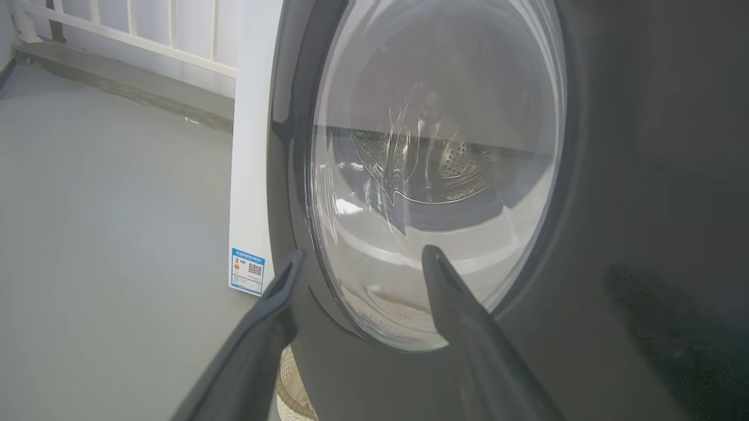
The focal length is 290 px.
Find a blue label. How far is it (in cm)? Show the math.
Position in the image: (248, 269)
Opposite edges: (230, 270), (264, 273)
Apparent span = √((264 - 230)² + (273 - 270)²) = 34 px
Actual span ≈ 6.9 cm
Distance from the camera = focal length · actual span / apparent span = 290 · 6.9 / 34 = 58.9 cm
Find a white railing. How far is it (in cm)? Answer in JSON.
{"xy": [134, 29], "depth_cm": 109.3}
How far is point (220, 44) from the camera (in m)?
1.096
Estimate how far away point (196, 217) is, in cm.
75.7
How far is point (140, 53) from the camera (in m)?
1.191
